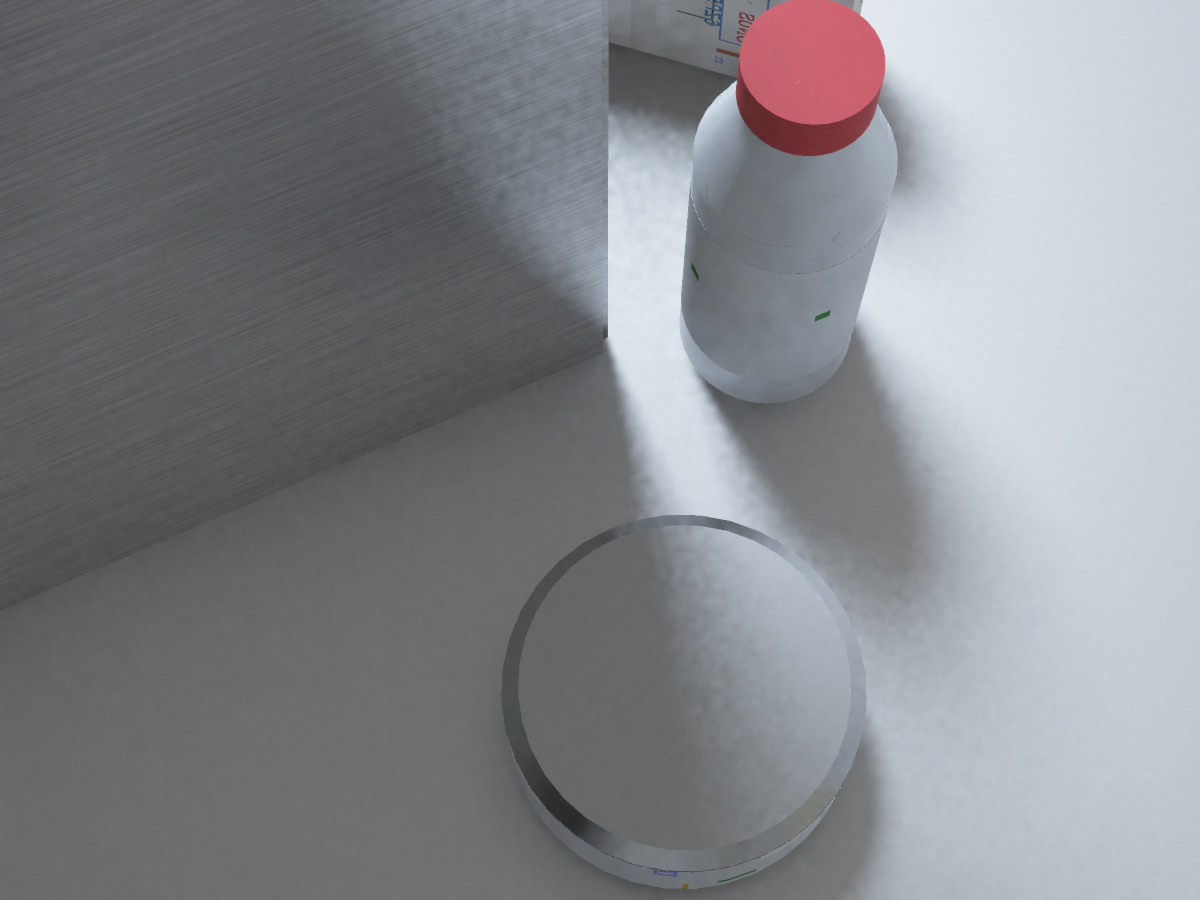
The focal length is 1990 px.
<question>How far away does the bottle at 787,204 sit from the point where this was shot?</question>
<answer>42.9cm</answer>
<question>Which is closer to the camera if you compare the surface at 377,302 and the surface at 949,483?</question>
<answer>The surface at 377,302</answer>
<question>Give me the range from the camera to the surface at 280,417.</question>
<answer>47.5cm</answer>
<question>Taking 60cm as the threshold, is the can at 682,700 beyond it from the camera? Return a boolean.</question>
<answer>False</answer>
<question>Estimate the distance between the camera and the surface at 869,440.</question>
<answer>51.9cm</answer>
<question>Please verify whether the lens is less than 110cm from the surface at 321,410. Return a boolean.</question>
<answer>True</answer>
